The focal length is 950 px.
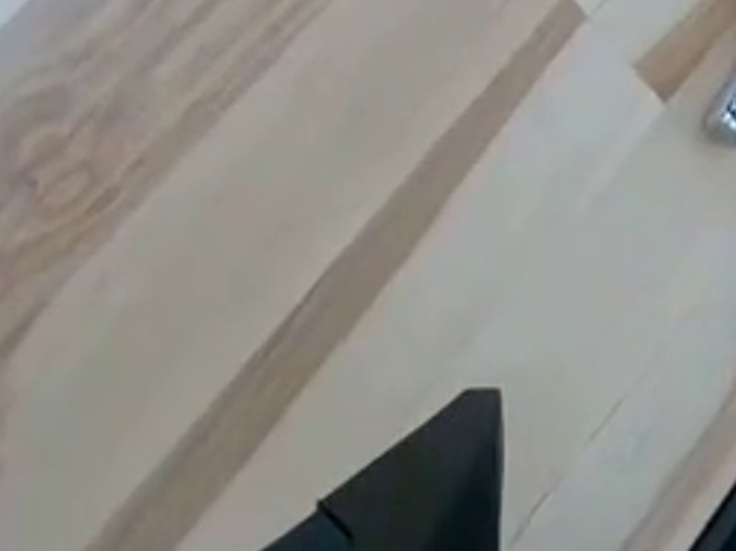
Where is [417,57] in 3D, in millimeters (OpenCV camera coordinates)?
(14, -57, 252)

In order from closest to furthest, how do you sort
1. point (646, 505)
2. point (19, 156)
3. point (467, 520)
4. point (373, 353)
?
point (467, 520), point (19, 156), point (373, 353), point (646, 505)

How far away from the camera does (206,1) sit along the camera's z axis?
0.238 meters

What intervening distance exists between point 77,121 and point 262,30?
4.8 cm

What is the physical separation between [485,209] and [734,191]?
3.24 inches

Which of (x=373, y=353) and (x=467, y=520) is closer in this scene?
(x=467, y=520)

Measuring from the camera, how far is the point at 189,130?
23.9 cm

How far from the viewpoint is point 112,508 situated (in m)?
0.242

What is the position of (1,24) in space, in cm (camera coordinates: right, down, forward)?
(-8.0, -5.6, 22.8)

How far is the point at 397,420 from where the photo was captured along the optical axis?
0.257m

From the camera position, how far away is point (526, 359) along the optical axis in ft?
0.868

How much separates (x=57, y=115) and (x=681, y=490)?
0.201 meters

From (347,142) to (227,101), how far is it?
0.101 feet

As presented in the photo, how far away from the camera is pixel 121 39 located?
9.23 inches

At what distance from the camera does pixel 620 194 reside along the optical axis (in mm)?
268

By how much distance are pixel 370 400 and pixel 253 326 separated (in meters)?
0.036

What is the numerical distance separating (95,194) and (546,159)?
0.116m

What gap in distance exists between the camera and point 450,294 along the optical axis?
25.8 centimetres

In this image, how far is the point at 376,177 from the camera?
0.251 meters

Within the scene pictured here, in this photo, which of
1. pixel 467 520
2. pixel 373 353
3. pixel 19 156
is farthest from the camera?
pixel 373 353

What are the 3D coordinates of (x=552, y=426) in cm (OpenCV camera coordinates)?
(5.3, 4.3, 26.8)

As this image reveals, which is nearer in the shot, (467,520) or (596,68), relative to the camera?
(467,520)

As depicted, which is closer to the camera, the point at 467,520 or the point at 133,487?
the point at 467,520
